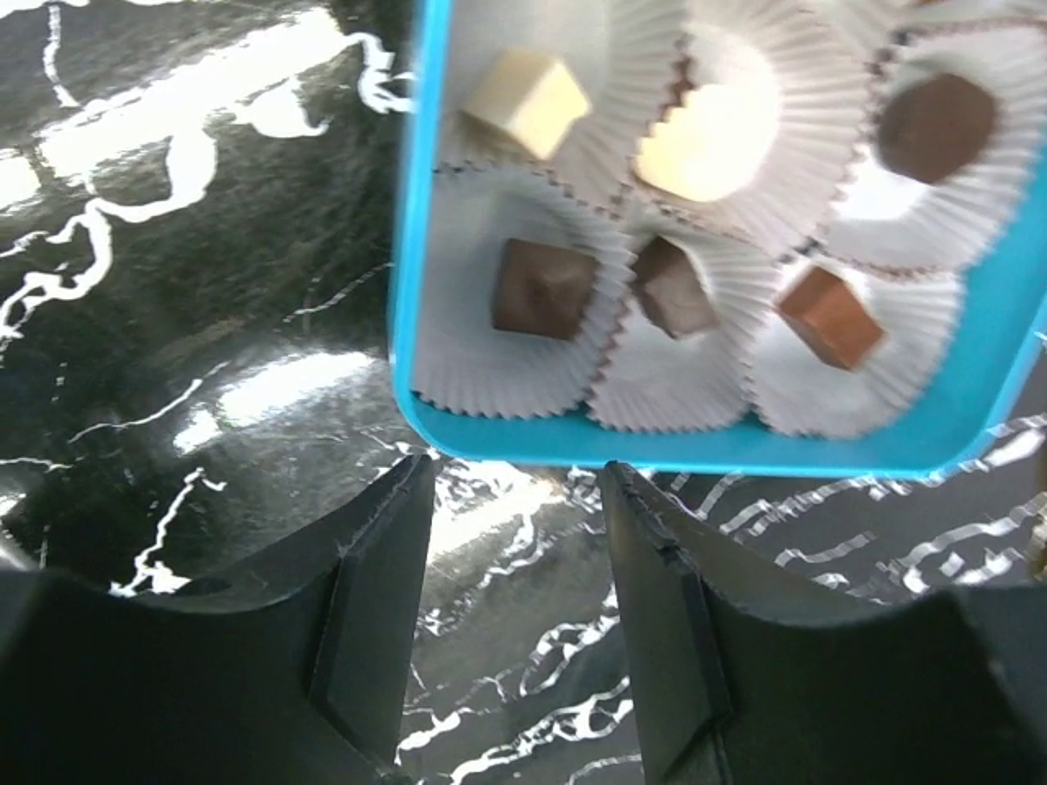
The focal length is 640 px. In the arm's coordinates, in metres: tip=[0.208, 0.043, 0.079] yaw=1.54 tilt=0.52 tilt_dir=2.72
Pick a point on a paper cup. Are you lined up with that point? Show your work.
Paper cup: pixel (475, 368)
Where the gripper would land: (497, 432)
Error right in the image ≈ -0.002 m
Error up in the image ≈ 0.008 m
Image right, in the arm's axes = (cos(yaw), sin(yaw)) = (cos(1.54), sin(1.54)) = (0.031, 1.000)
Image up, in the arm's axes = (-sin(yaw), cos(yaw)) = (-1.000, 0.031)
Move = error right · image right + error up · image up = -0.002 · (0.031, 1.000) + 0.008 · (-1.000, 0.031) = (-0.008, -0.002) m
Goal = tip + move = (0.208, 0.043) + (-0.008, -0.002) = (0.200, 0.041) m
Distance to move = √((-0.008)² + (-0.002)²) = 0.008 m
Lined up (within 0.02 m)? 0.008 < 0.02, so yes
